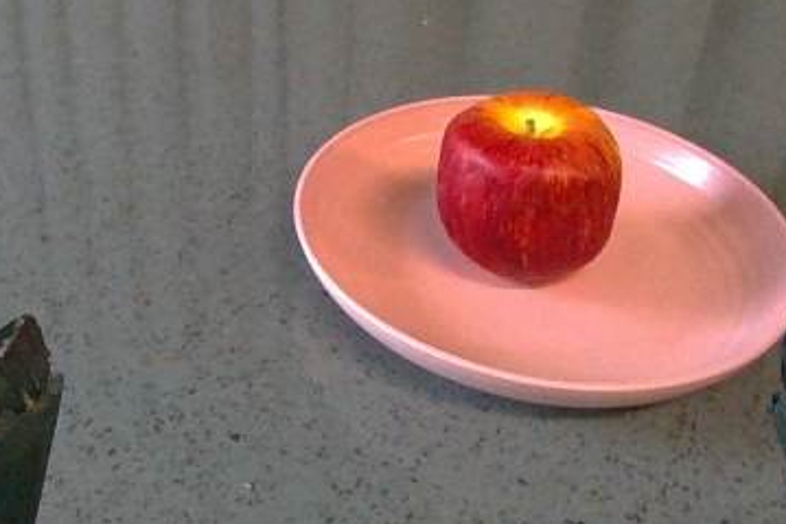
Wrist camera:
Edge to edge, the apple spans 66 mm.
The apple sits 303 mm from the camera.
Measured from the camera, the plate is 313 mm away.
